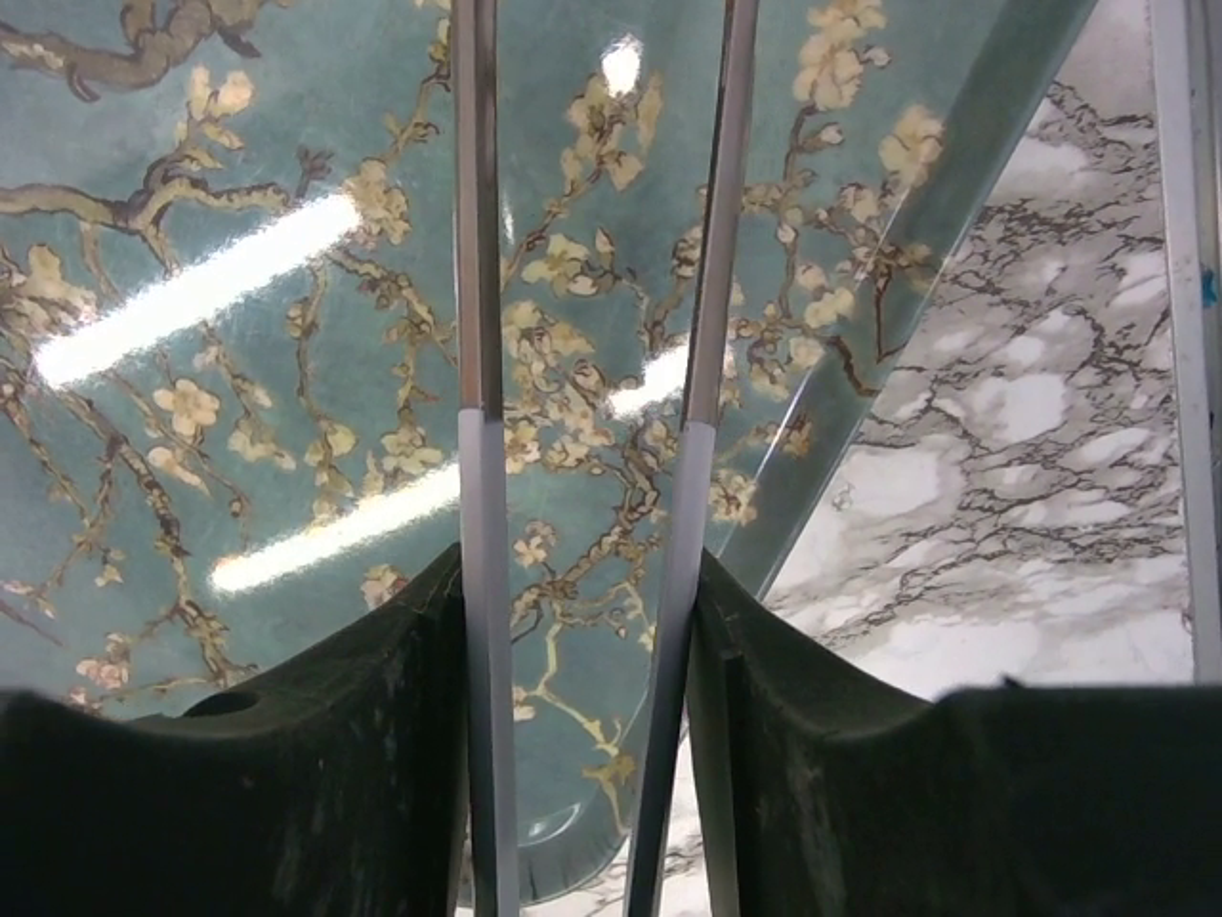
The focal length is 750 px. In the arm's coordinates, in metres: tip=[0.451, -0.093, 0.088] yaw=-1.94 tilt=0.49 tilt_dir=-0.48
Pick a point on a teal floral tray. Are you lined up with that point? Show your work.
Teal floral tray: pixel (231, 400)
Going straight down, the gripper lands at: (582, 447)
Error right in the image: about -0.091 m
Error up in the image: about 0.017 m
Image right, in the arm's axes = (cos(yaw), sin(yaw)) = (cos(-1.94), sin(-1.94)) = (-0.361, -0.933)
Image up, in the arm's axes = (-sin(yaw), cos(yaw)) = (0.933, -0.361)
Move = error right * image right + error up * image up = -0.091 * (-0.361, -0.933) + 0.017 * (0.933, -0.361) = (0.049, 0.079) m
Target = tip + move = (0.451, -0.093) + (0.049, 0.079) = (0.500, -0.014) m
Distance to move = sqrt(0.049^2 + 0.079^2) = 0.093 m
Lined up (within 0.02 m)? 0.093 >= 0.02, so no
